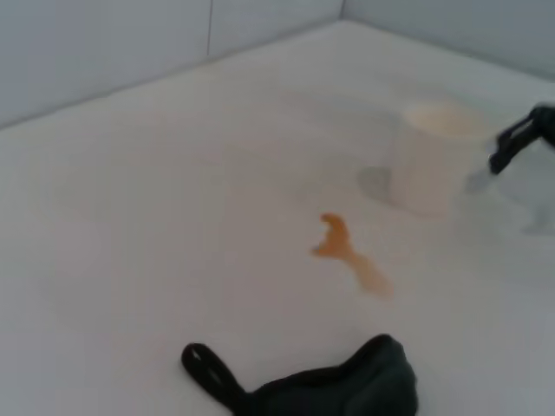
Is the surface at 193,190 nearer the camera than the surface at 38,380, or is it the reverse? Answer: surface at 38,380
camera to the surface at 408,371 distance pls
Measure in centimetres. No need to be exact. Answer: 29
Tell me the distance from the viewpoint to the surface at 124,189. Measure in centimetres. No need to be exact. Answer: 43
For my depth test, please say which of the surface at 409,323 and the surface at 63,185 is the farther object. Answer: surface at 63,185
